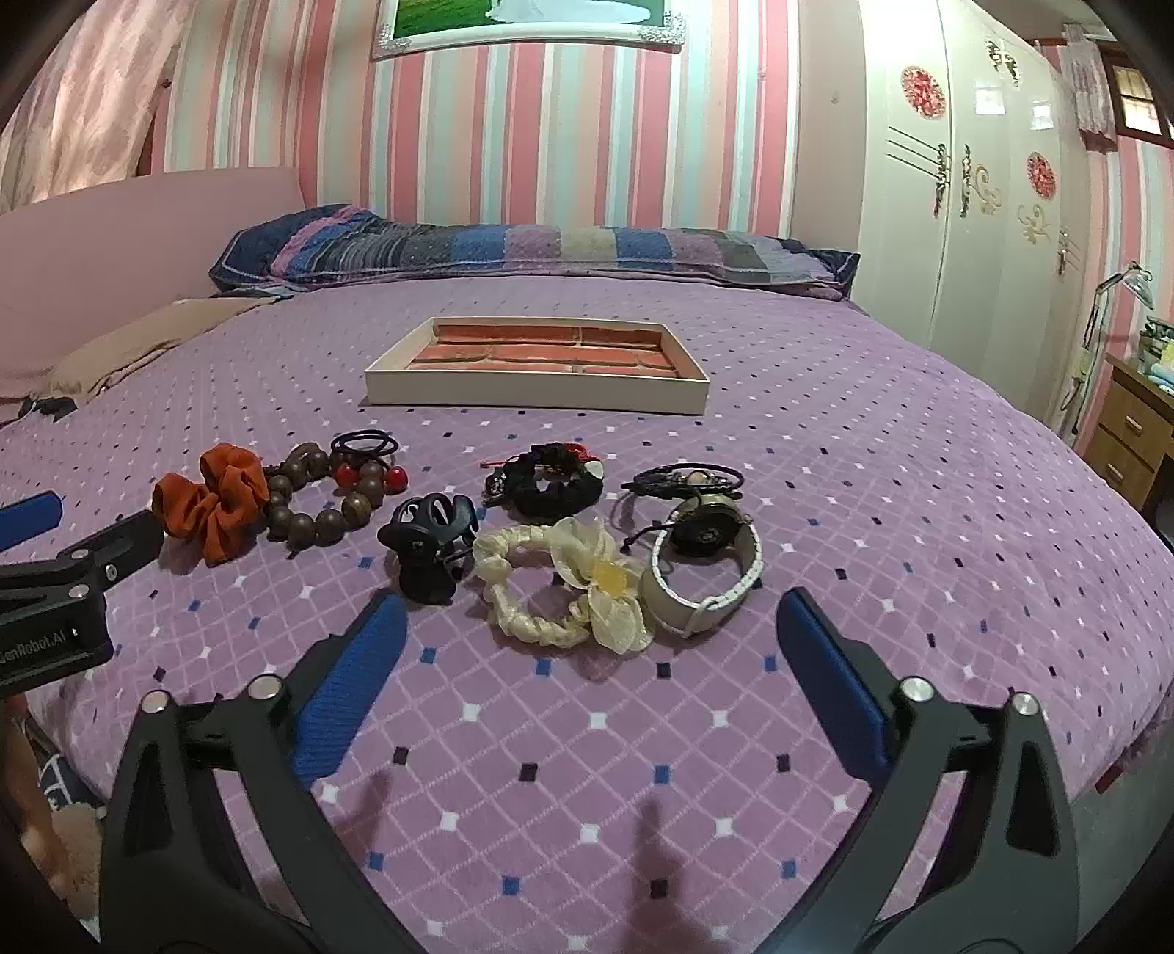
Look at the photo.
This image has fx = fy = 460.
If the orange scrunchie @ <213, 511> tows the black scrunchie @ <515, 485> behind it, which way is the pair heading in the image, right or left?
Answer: left
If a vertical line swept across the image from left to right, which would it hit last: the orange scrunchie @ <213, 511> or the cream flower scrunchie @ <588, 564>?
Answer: the cream flower scrunchie
